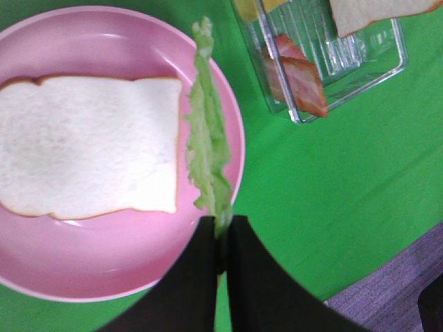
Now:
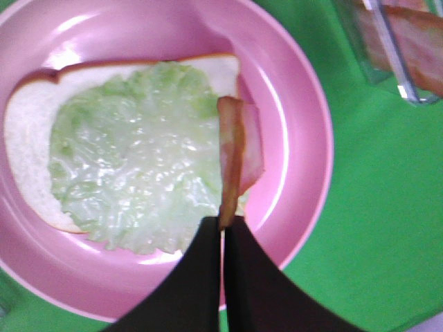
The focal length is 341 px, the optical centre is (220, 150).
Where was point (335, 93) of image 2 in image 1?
[249, 117]
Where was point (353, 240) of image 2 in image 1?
[262, 233]
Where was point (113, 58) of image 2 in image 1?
[83, 72]
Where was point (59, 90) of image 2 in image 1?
[39, 91]
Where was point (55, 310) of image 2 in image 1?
out of view
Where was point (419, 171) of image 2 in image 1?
[307, 180]
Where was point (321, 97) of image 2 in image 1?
[239, 115]
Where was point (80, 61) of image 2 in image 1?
[55, 71]
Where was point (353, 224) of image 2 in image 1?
[262, 220]
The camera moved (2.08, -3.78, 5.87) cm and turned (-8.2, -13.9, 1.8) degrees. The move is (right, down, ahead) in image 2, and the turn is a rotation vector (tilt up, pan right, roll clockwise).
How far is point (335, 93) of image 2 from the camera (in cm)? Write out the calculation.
Same point in image 1: (249, 117)
Lens distortion: small
Corrected for the turn = (249, 117) rotated by (8.2, 13.9, -1.8) degrees = (336, 61)
Disparity in y = 61 - 93 = -32 px
Pixels from centre = 61 - 150 = -89 px
Depth = (focal length * move down - pixels from centre * move ahead) / disparity = (341 * (-3.78) - (-89) * 5.87) / (-32) = (-1288.98 - (-522.43)) / (-32) = -766.55 / (-32) = 24.0 cm
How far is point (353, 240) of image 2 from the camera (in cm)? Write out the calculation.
Same point in image 1: (262, 233)
Lens distortion: small
Corrected for the turn = (262, 233) rotated by (8.2, 13.9, -1.8) degrees = (350, 183)
Disparity in y = 183 - 240 = -57 px
Pixels from centre = 183 - 150 = 33 px
Depth = (focal length * move down - pixels from centre * move ahead) / disparity = (341 * (-3.78) - 33 * 5.87) / (-57) = (-1288.98 - 193.71) / (-57) = -1482.69 / (-57) = 26.0 cm
